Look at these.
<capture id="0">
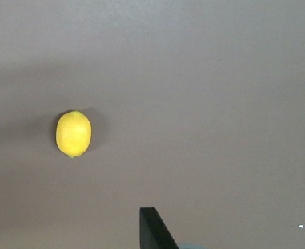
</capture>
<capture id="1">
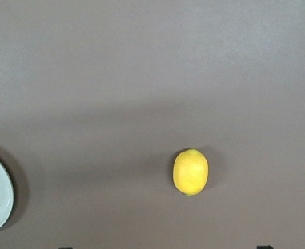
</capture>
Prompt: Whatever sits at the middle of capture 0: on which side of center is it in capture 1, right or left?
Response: right

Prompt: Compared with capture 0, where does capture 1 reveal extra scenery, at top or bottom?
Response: top

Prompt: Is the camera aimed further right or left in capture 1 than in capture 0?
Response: left

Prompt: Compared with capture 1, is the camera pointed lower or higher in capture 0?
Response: lower

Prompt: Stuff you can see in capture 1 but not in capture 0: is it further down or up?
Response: up

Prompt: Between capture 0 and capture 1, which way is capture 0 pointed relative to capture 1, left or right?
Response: right

